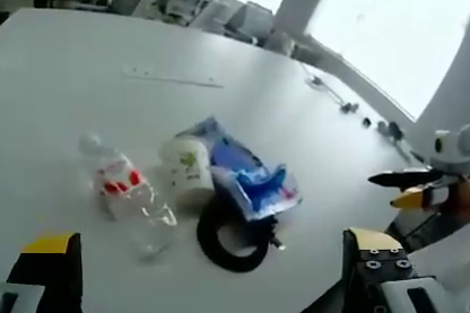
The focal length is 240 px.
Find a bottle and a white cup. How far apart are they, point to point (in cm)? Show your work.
Bottle: pixel (132, 200), depth ≈ 25.3 cm
White cup: pixel (185, 155), depth ≈ 32.3 cm
Gap in the image plane ≈ 7.2 cm
Depth gap = 32.3 - 25.3 = 7.0 cm
Distance = √(gap in the image plane² + depth gap²) = √(7.2² + 7.0²) = 10.0 cm
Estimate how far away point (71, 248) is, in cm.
8.1
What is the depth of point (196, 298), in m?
0.23
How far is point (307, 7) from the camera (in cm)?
252.4
